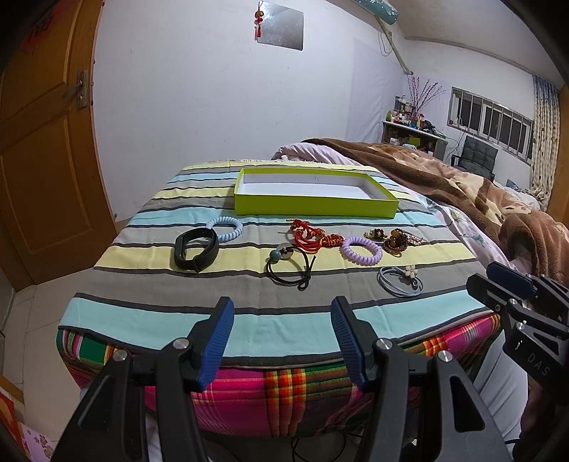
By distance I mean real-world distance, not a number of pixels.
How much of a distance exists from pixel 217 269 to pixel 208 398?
0.447ft

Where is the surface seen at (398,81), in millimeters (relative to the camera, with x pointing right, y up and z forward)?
(1462, 2030, 1864)

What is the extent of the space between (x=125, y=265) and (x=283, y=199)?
238mm

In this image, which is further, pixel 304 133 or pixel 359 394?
pixel 304 133

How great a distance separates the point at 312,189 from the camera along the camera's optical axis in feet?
1.409

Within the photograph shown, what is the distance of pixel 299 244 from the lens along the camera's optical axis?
26.5 centimetres

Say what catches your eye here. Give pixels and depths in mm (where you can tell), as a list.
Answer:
- black band (195, 249)
- pale blue coil tie (224, 227)
- flower (400, 281): 224 mm
- red cord bracelet (313, 235)
- wooden door (38, 142)
- purple coil tie (361, 251)

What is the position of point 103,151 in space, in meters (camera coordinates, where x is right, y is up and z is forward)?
(-1.055, 0.548, 0.887)

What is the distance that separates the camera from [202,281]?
21.3cm

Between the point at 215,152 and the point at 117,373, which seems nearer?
the point at 117,373

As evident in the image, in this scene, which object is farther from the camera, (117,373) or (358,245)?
(358,245)

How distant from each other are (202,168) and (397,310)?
1.802 ft

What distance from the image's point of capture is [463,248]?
285mm

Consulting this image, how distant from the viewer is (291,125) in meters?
1.514

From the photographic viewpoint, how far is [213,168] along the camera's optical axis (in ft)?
1.758

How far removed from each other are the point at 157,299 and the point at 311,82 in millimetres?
1825

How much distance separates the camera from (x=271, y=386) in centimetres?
13.3

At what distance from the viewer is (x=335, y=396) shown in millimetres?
133
